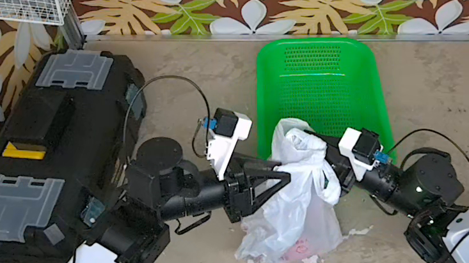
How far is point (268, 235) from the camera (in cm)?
70.8
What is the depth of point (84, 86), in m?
0.897
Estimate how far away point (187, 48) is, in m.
1.218
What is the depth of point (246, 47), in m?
1.217
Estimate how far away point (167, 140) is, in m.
0.596
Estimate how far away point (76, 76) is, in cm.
92.0
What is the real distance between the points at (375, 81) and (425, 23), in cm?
32.6
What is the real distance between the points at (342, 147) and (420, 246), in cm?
18.8
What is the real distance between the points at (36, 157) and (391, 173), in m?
0.590
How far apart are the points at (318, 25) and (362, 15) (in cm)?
12.1
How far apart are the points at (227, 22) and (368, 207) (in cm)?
59.7
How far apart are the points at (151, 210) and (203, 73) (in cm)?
61.3
